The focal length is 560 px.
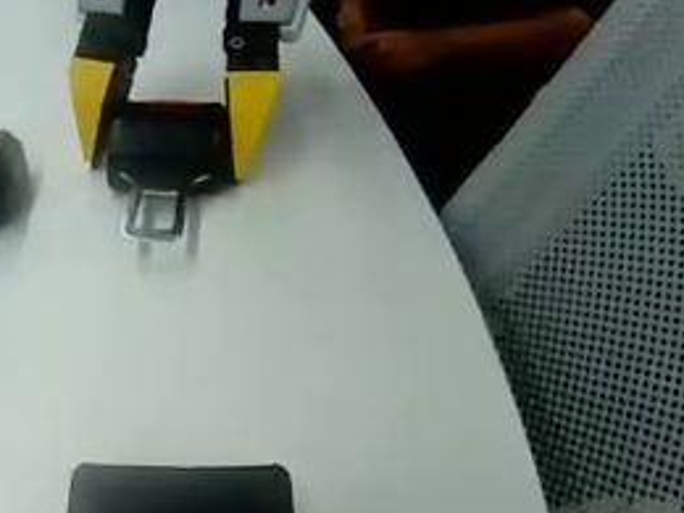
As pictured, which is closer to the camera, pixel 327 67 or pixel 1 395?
pixel 1 395

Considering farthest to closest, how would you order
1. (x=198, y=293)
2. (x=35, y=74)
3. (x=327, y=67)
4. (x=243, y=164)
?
(x=327, y=67) > (x=35, y=74) > (x=243, y=164) > (x=198, y=293)

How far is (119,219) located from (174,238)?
0.03 m

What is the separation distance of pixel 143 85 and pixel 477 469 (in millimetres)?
256

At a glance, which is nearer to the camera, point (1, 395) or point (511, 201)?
point (1, 395)

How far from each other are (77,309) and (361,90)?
0.23 meters

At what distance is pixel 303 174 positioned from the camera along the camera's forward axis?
24.9 centimetres

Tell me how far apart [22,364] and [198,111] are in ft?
0.43

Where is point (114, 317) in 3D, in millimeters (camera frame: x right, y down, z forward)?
(-73, 18, 168)

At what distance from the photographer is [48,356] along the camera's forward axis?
0.494ft

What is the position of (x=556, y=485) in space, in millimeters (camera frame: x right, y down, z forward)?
(88, 79, 192)

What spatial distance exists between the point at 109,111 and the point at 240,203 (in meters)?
0.07

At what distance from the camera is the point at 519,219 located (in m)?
0.24

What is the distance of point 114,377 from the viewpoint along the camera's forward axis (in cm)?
15.1

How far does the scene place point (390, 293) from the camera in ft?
0.67

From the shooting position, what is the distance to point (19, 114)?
0.25 meters

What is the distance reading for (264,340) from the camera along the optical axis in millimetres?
175

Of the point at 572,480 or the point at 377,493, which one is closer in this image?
the point at 377,493

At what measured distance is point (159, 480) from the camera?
0.10m

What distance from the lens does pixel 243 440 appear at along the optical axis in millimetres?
147

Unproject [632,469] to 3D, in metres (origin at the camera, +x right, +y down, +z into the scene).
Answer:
(0.109, 0.065, 0.171)

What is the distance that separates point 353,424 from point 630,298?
119mm

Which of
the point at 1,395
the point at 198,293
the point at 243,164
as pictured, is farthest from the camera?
the point at 243,164
